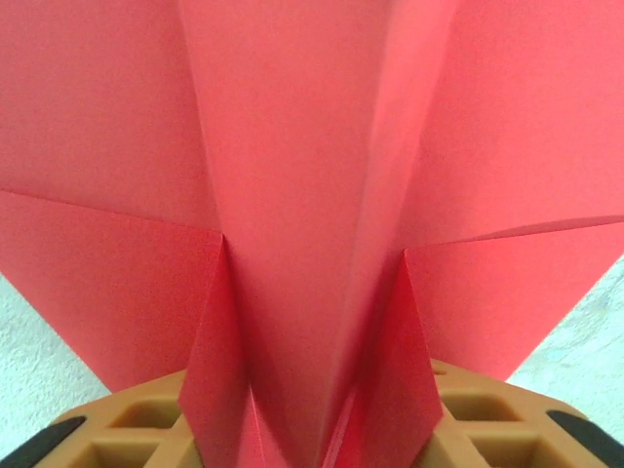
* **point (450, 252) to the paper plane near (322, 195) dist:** 34 mm
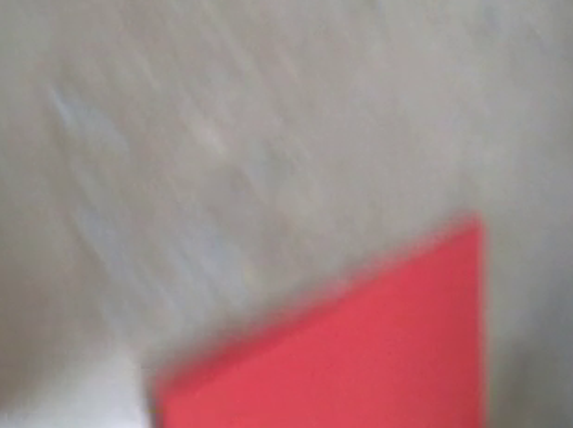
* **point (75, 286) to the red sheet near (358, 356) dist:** 71 mm
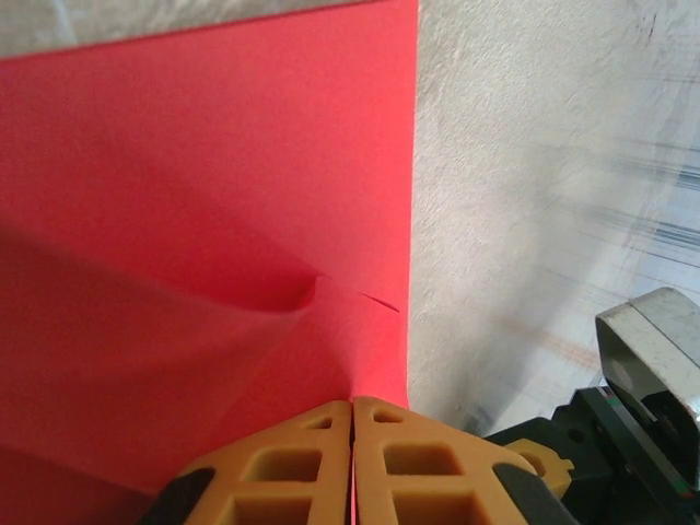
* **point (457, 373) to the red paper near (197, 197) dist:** 119 mm
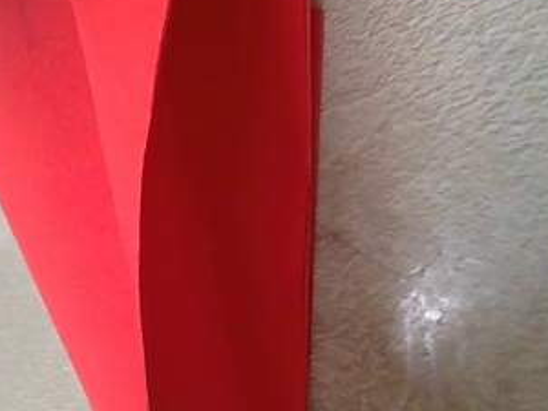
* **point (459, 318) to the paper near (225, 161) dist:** 32 mm
